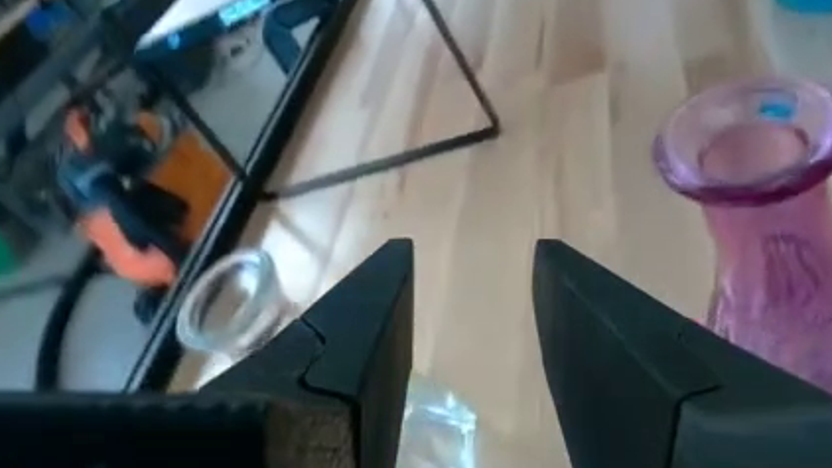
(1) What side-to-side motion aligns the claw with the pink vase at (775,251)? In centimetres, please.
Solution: Right 5.6 cm.
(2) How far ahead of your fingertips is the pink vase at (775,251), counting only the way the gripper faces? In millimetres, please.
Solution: Roughly 10 mm.
